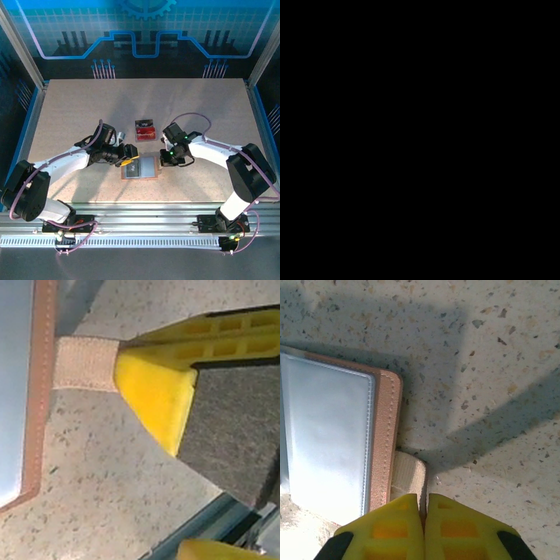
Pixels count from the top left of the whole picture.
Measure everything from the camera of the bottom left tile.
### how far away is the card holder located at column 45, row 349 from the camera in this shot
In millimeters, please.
The distance from the camera to the card holder located at column 45, row 349 is 205 millimeters.

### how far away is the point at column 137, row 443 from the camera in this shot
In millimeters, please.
The distance from the camera to the point at column 137, row 443 is 316 millimeters.

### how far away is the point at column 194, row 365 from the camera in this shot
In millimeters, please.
The distance from the camera to the point at column 194, row 365 is 190 millimeters.

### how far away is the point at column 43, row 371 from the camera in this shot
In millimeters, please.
The distance from the camera to the point at column 43, row 371 is 207 millimeters.

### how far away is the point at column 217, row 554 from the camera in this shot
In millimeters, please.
The distance from the camera to the point at column 217, row 554 is 88 millimeters.

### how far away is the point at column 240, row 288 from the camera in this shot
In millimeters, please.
The distance from the camera to the point at column 240, row 288 is 370 millimeters.

